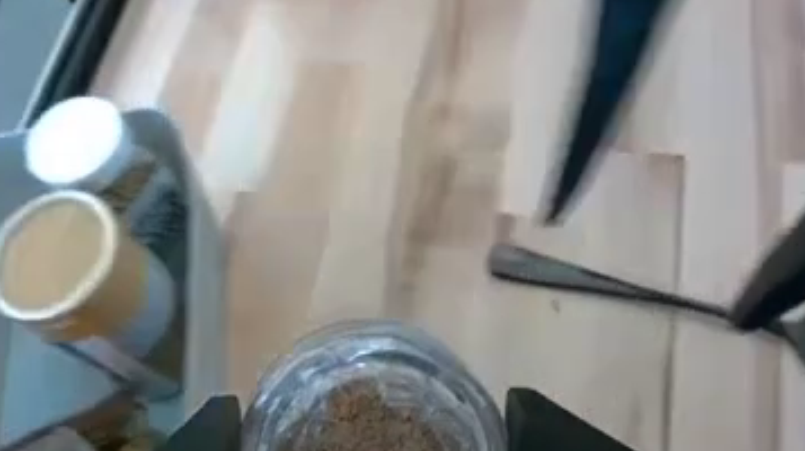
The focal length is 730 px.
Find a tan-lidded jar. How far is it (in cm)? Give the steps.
Pixel: (75, 280)
Edge pixels: (68, 344), (127, 233)
Size in pixels = √((127 - 68)² + (344 - 233)²) = 126 px
Actual size ≈ 5.1 cm
Distance = focal length × actual size / size in pixels = 730 × 5.1 / 126 = 29.5 cm
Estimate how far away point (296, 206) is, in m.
0.409
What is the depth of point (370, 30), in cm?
45.0
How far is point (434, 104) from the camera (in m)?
0.417
